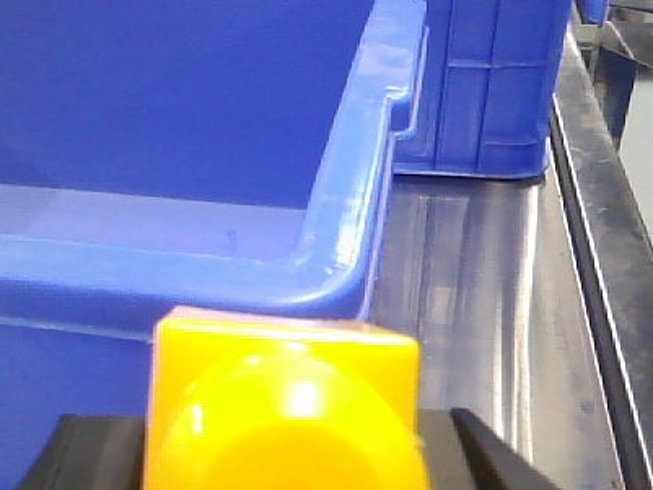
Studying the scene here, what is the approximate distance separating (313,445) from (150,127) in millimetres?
469

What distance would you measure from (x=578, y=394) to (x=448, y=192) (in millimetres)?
212

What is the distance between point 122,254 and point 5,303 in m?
0.029

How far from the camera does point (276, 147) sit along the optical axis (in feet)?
1.688

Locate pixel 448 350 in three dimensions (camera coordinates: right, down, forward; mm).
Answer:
(62, 54, 415)

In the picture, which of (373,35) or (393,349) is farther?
(373,35)

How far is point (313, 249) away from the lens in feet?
0.594

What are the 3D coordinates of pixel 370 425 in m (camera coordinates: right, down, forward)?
(0.004, 0.018, 0.079)

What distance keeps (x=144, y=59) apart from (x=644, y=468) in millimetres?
356

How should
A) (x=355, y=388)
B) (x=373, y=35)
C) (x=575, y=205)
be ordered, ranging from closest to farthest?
(x=355, y=388), (x=373, y=35), (x=575, y=205)

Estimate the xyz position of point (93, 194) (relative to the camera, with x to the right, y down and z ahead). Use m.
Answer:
(-0.161, -0.035, 0.547)

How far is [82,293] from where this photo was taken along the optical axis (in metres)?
0.175

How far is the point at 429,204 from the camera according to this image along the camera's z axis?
555mm

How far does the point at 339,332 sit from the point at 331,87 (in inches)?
16.14

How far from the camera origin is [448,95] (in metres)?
0.554

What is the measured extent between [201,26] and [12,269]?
334 millimetres

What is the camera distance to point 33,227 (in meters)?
0.508

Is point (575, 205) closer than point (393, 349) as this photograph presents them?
No

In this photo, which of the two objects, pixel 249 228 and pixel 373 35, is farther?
pixel 249 228

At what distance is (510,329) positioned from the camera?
432 mm

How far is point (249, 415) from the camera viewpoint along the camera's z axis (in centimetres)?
7.7

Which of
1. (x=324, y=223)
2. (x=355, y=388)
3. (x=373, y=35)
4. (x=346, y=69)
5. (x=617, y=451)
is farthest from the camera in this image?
(x=346, y=69)

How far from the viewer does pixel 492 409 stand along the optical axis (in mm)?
379
